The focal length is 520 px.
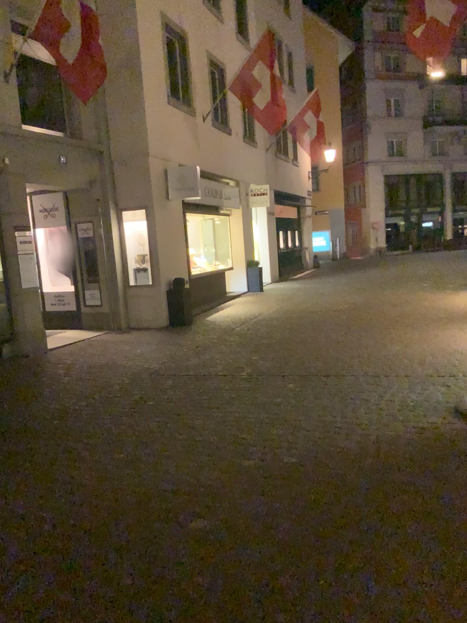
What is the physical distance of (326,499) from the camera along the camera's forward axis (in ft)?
9.44

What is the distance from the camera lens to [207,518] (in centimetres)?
284

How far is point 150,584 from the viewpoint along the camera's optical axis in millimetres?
2346

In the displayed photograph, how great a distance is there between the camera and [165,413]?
476 centimetres

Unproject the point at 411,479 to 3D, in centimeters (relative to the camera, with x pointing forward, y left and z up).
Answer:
(297, -103, -101)

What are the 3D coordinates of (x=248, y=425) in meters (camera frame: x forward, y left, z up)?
(4.19, -0.13, -0.98)

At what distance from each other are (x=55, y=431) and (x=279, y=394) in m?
2.07

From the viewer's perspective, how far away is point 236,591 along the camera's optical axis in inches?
87.4

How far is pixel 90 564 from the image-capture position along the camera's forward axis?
8.40 feet

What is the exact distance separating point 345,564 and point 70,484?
201 centimetres

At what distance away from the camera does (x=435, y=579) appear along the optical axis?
213 centimetres

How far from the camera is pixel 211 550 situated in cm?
255

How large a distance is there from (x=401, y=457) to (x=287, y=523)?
38.9 inches

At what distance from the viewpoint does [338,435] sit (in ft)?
12.3

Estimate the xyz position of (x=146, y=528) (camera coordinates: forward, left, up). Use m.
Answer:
(2.82, 0.47, -1.22)
